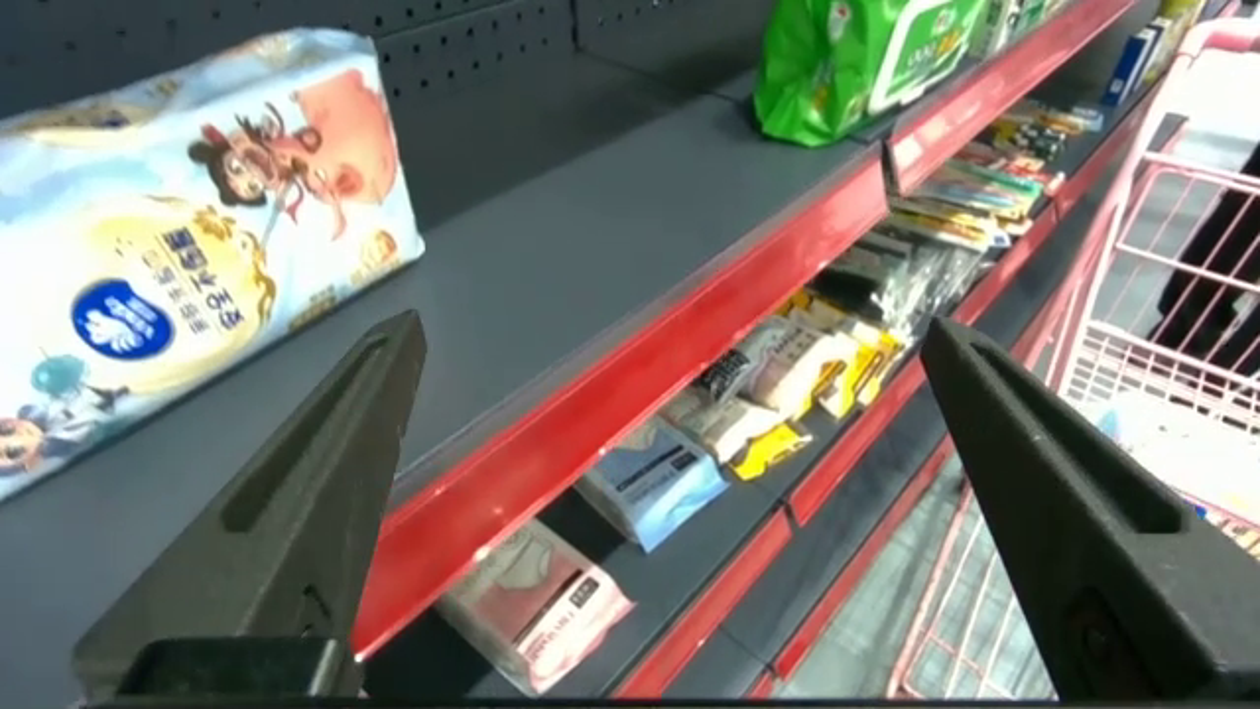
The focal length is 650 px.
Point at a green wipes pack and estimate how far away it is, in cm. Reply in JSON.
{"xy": [859, 52], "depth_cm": 38.7}
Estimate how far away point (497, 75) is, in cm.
55.0
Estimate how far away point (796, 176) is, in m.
0.400
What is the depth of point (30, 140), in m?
0.213
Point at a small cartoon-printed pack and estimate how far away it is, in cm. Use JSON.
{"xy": [207, 205], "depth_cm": 25.0}
